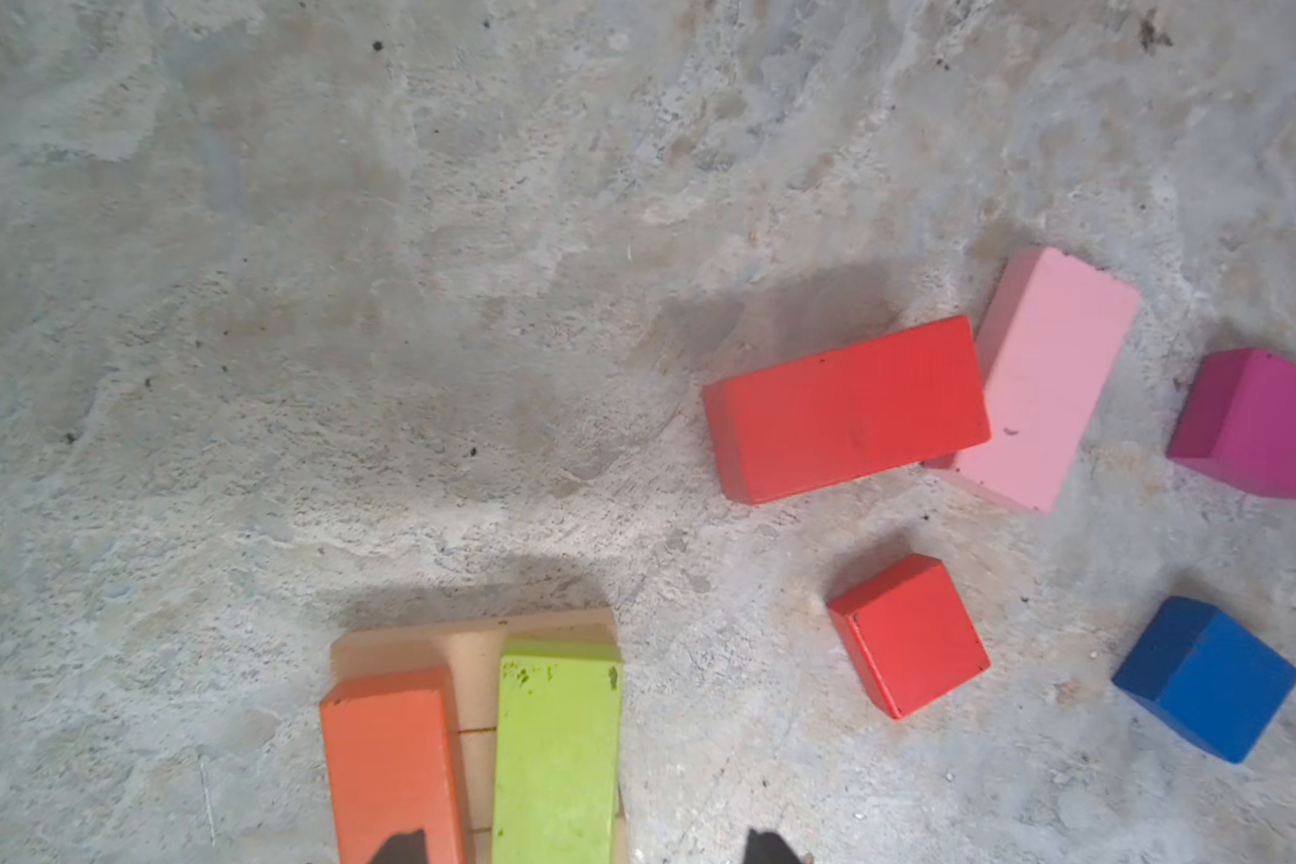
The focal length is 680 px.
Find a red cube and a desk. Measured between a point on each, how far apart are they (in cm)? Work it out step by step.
Red cube: at (908, 638), depth ≈ 17.7 cm
Desk: at (175, 254), depth ≈ 18.2 cm
Difference in the image plane ≈ 21.6 cm
Depth difference = 18.2 - 17.7 = 0.5 cm
Total distance = √(difference in the image plane² + depth difference²) = √(21.6² + 0.5²) = 21.6 cm
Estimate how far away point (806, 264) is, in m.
0.186
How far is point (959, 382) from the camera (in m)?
0.160
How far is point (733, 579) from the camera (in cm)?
19.0
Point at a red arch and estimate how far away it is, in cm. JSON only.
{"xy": [844, 407], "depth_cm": 16.0}
